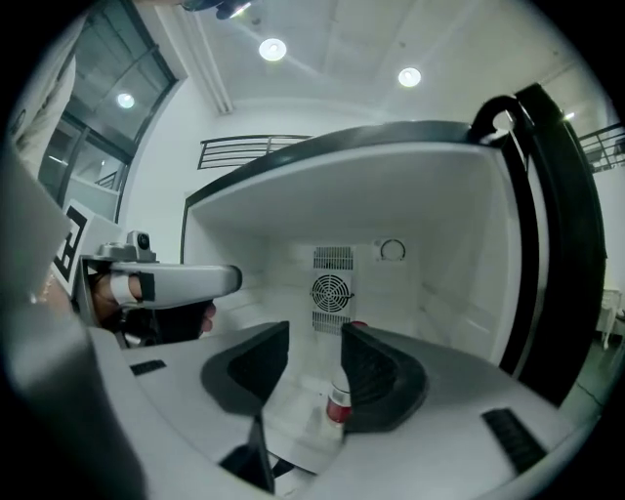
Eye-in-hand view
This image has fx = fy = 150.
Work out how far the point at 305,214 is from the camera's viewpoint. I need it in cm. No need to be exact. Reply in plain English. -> The z-distance from the camera to the point at 305,214 is 21 cm.
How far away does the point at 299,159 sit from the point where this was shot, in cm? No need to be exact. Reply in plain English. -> Measured from the camera, the point at 299,159 is 11 cm away.
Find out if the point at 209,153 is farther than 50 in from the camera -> Yes
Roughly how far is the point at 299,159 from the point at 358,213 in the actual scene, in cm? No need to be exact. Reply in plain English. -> The 3D distance between the point at 299,159 and the point at 358,213 comes to 12 cm.
